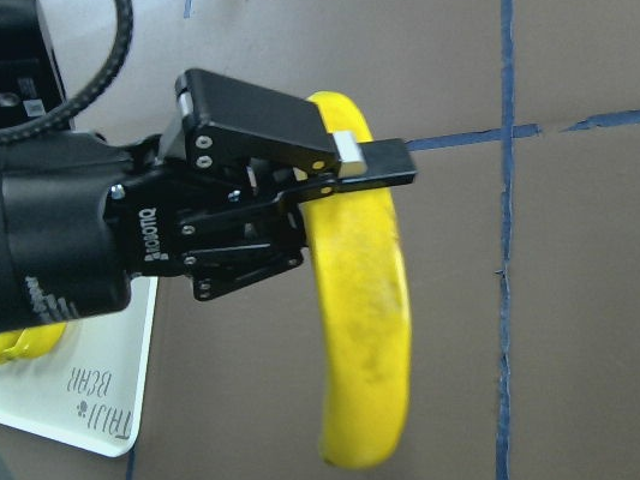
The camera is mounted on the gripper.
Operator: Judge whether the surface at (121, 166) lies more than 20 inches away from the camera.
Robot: No.
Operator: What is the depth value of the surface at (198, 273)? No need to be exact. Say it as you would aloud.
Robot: Nine inches.
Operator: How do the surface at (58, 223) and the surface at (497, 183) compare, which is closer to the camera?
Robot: The surface at (58, 223).
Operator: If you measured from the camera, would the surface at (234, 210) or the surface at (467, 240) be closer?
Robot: The surface at (234, 210).
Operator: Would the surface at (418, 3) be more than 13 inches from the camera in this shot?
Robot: Yes.
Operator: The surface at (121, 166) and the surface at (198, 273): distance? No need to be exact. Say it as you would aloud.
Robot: Two inches.
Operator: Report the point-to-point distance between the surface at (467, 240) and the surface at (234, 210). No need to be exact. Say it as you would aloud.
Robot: Eleven inches.
